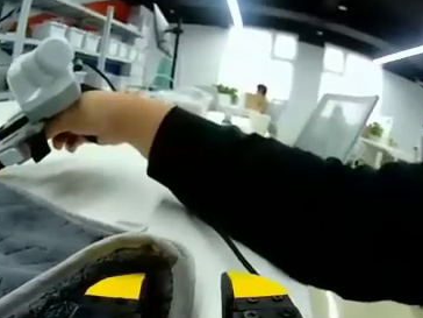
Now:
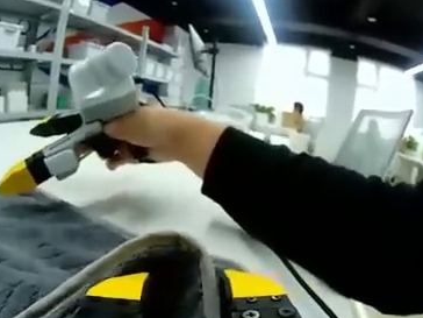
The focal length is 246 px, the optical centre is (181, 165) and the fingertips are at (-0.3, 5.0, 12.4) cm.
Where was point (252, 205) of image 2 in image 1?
[201, 188]
